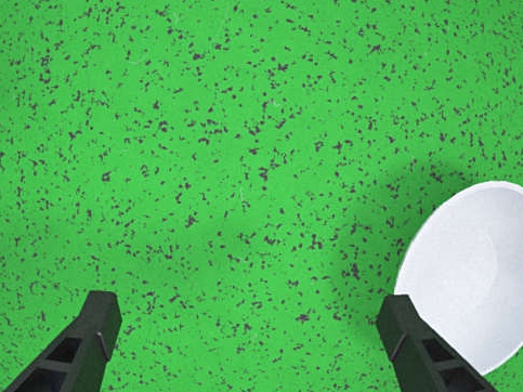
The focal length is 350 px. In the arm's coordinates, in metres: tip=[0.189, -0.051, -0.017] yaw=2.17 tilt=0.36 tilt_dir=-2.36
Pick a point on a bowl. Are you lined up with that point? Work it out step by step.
Bowl: at (482, 271)
Spot straight below the gripper: (253, 256)
Offset right in the picture ≈ 0.140 m
Offset up in the picture ≈ -0.006 m
Picture right, in the arm's axes = (cos(yaw), sin(yaw)) = (cos(2.17), sin(2.17)) = (-0.564, 0.826)
Picture up, in the arm's axes = (-sin(yaw), cos(yaw)) = (-0.826, -0.564)
Move = offset right · picture right + offset up · picture up = 0.140 · (-0.564, 0.826) + (-0.006) · (-0.826, -0.564) = (-0.074, 0.119) m
New position = tip + move = (0.189, -0.051) + (-0.074, 0.119) = (0.115, 0.068) m
Length of the move = √((-0.074)² + 0.119²) = 0.140 m
Lined up (within 0.02 m)? 0.140 ≥ 0.02, so no
